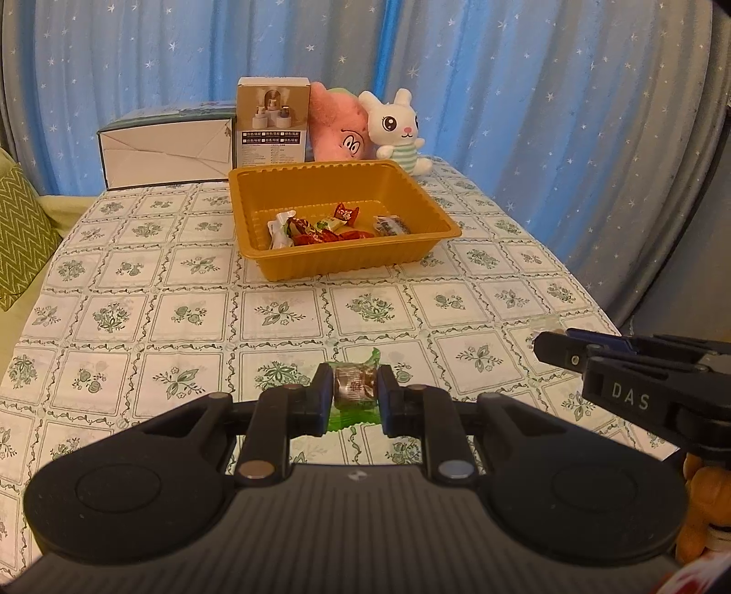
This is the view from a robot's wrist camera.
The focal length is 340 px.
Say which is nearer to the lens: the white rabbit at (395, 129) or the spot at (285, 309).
the spot at (285, 309)

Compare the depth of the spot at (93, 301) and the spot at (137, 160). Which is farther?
the spot at (137, 160)

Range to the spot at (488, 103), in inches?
roughly 31 inches

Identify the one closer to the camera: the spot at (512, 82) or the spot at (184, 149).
the spot at (184, 149)

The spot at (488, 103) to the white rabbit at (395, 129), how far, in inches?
roughly 16 inches

